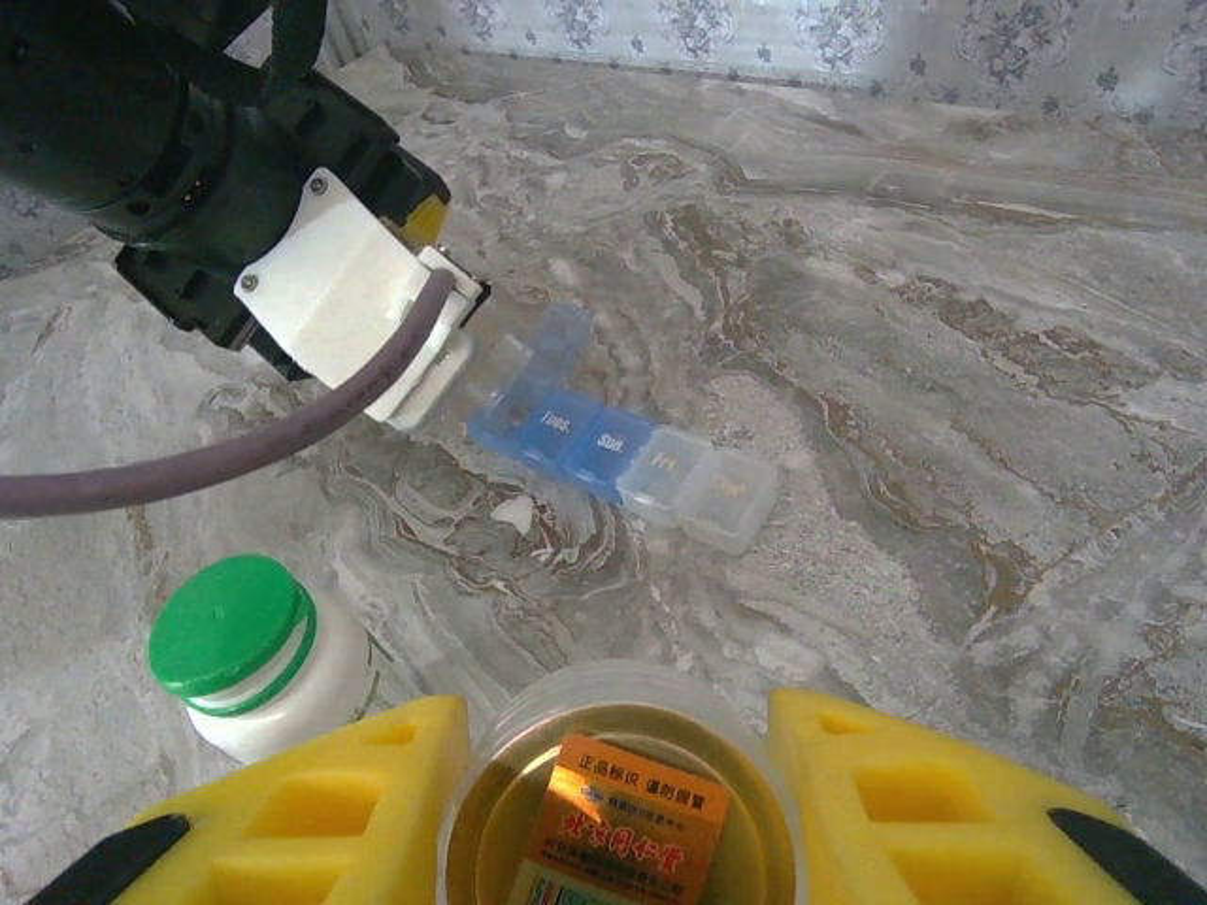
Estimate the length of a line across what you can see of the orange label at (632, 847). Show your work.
Actual span ≈ 1.9 cm
Opposite edges: (538, 816), (706, 872)
Span in pixels = √((706 − 538)² + (872 − 816)²) = 177 px
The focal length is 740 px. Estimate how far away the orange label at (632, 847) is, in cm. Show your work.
Distance = focal length × actual span / span in pixels = 740 × 1.9 / 177 = 7.9 cm
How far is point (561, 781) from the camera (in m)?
0.080
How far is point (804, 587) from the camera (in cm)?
28.4
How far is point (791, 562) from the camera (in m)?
0.292
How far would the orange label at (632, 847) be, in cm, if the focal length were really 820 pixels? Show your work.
Distance = focal length × actual span / span in pixels = 820 × 1.9 / 177 = 8.8 cm
